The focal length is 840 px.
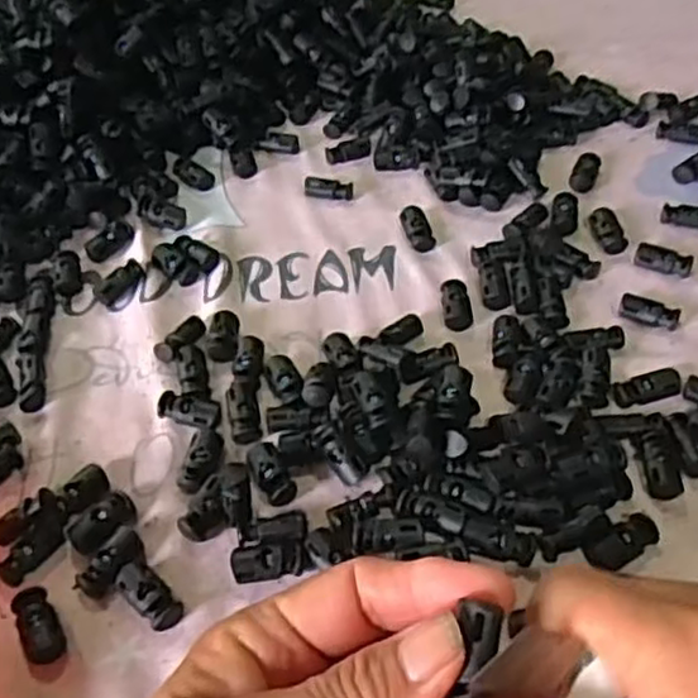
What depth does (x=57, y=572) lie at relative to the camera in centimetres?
32.4

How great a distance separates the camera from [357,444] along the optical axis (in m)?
0.352

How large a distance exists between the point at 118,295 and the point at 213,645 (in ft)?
0.780

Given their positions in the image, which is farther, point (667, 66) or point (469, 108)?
point (667, 66)

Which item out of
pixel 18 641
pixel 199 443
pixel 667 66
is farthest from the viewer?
pixel 667 66

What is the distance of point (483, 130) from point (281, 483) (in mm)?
249

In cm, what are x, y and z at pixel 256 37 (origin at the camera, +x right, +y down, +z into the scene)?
(-5.9, -19.6, 52.8)

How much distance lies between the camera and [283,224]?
460 millimetres

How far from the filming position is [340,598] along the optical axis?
23.0cm

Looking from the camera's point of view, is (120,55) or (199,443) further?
(120,55)

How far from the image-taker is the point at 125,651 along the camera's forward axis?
0.987ft

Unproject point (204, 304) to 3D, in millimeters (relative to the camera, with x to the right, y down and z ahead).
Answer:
(-73, -23, 420)

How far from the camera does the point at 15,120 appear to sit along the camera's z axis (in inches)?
18.41

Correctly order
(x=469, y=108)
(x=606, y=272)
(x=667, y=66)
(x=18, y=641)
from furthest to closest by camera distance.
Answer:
1. (x=667, y=66)
2. (x=469, y=108)
3. (x=606, y=272)
4. (x=18, y=641)

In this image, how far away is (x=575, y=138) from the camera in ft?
1.618

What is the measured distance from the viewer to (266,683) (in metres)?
0.223

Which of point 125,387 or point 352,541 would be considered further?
point 125,387

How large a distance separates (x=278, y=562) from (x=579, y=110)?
0.327 meters

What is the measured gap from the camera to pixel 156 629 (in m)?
0.301

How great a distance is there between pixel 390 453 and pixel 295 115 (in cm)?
26.3

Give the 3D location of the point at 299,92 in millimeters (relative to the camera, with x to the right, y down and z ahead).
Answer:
(-31, -161, 527)

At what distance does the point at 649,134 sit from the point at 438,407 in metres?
0.252

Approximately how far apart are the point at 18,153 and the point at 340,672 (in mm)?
362
